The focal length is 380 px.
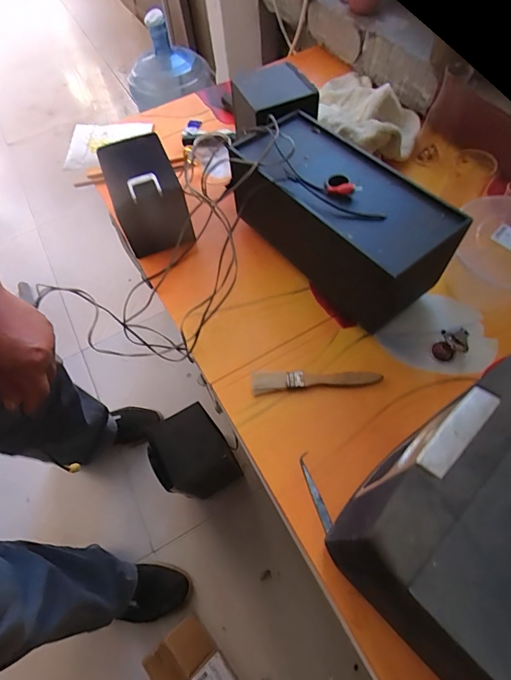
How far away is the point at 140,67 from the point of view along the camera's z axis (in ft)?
3.94

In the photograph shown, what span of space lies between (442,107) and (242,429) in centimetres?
53.0

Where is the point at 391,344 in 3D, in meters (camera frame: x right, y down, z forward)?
(0.166, 0.005, 0.457)

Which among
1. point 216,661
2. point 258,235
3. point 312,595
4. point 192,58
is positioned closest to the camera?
point 258,235

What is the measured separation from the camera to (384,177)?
1.383ft

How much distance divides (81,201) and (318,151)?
1.45 m

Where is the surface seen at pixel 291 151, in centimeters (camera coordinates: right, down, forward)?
(4.2, -22.1, 44.0)

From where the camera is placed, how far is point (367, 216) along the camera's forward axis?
40.1 cm

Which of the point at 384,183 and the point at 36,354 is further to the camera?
the point at 384,183

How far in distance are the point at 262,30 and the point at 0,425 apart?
3.881 ft

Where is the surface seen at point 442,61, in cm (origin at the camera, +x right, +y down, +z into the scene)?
(24.1, -35.9, 48.3)

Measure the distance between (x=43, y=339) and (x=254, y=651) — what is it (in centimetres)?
76.0

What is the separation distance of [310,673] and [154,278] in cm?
79.1

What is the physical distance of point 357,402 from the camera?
0.44 metres

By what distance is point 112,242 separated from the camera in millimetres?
1591

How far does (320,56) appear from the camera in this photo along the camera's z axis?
0.74 m

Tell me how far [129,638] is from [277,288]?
0.78 metres

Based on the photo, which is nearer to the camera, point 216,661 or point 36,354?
point 36,354

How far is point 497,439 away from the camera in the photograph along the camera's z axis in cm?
20.0

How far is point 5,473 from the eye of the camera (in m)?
0.94

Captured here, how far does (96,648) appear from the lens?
75.8 cm

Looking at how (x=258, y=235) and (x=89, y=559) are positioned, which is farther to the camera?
(x=89, y=559)

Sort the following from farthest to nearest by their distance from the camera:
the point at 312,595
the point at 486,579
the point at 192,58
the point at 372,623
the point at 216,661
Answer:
the point at 192,58 > the point at 312,595 > the point at 216,661 > the point at 372,623 > the point at 486,579
